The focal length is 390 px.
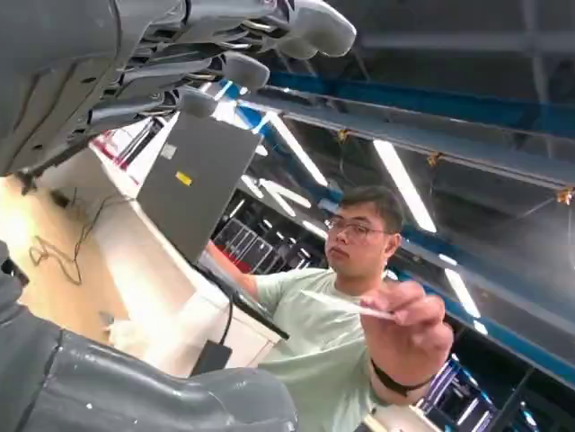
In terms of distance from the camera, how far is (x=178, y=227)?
0.706 metres

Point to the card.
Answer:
(348, 303)

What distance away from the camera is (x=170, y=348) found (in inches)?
25.36

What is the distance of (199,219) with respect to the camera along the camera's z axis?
2.219 feet

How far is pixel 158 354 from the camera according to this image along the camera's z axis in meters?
0.636

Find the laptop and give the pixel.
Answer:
[195, 180]

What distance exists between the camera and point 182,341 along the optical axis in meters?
0.654

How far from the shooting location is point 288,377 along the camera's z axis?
0.928 metres
